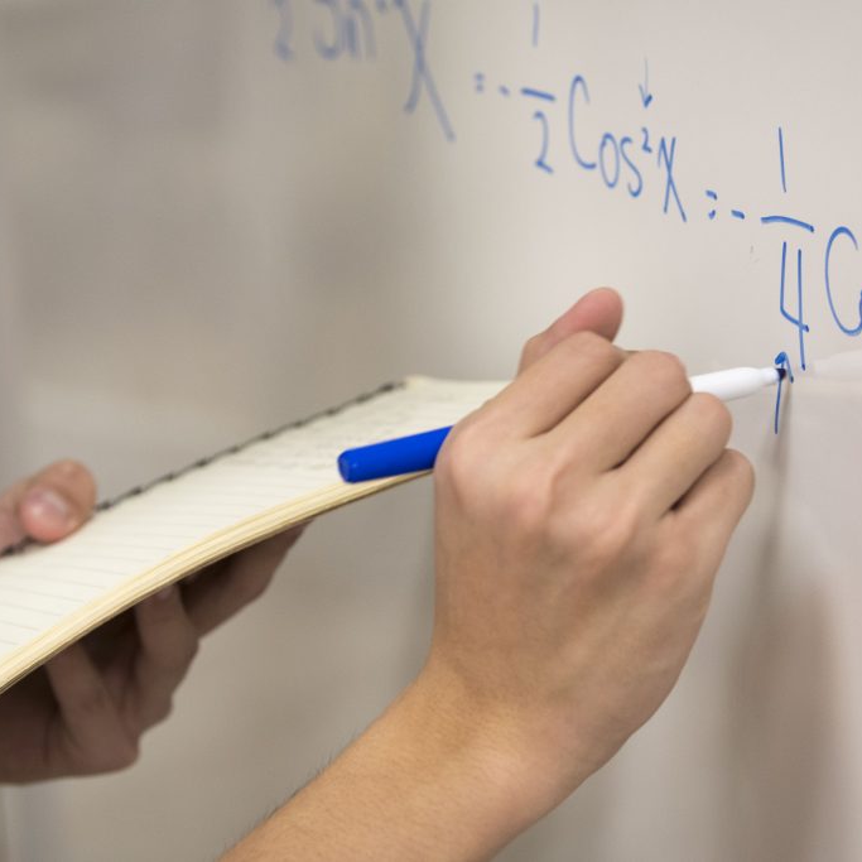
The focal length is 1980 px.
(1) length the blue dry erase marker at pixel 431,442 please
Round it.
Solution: 5 in.
